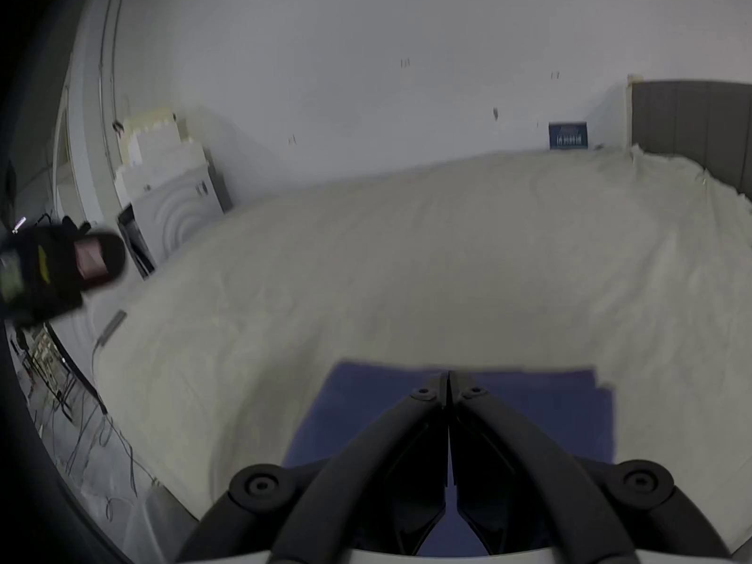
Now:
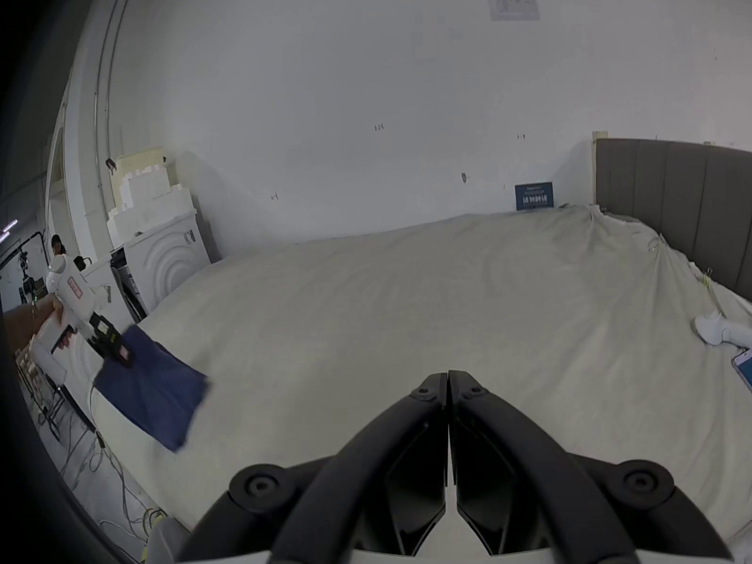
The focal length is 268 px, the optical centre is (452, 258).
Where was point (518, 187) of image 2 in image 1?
[551, 127]
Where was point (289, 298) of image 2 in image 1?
[309, 226]
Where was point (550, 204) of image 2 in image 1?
[585, 146]
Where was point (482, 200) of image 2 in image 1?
[513, 138]
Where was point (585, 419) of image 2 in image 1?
[681, 328]
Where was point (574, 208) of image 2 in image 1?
[611, 149]
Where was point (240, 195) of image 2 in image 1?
[254, 143]
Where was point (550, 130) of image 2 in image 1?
[584, 71]
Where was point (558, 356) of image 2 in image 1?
[636, 265]
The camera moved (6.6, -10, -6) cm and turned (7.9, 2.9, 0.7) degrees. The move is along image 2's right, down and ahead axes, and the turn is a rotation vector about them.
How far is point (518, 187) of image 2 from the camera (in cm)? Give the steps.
In image 1: (551, 127)
Lens distortion: too large to triangulate
Estimated depth ~ 114.2 cm
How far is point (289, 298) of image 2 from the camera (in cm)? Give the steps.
In image 1: (309, 226)
Lens distortion: too large to triangulate
Estimated depth ~ 64.5 cm
